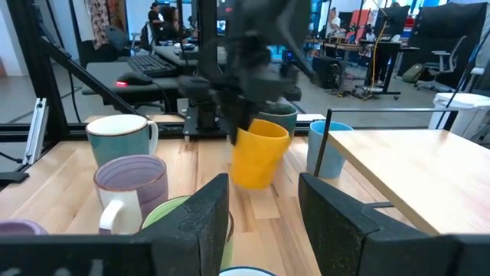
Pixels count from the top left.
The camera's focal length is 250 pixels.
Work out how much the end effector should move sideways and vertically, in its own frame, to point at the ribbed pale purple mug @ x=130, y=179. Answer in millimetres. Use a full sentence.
The in-plane displacement from the gripper axis to the ribbed pale purple mug @ x=130, y=179 amounts to 170 millimetres to the left and 120 millimetres down.
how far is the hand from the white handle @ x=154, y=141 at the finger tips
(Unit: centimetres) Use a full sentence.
The gap from the gripper tips to the white handle @ x=154, y=141 is around 42 centimetres.
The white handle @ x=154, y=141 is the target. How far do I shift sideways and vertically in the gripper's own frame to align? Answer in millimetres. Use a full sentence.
To line the gripper up with the white handle @ x=154, y=141 in its own frame, it should move 184 millimetres to the left and 117 millimetres down.
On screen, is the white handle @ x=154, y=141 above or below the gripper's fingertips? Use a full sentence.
The white handle @ x=154, y=141 appears above the gripper's fingertips in the image.
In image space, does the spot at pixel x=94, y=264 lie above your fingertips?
No.
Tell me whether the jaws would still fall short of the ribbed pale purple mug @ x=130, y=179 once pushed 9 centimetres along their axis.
Yes.
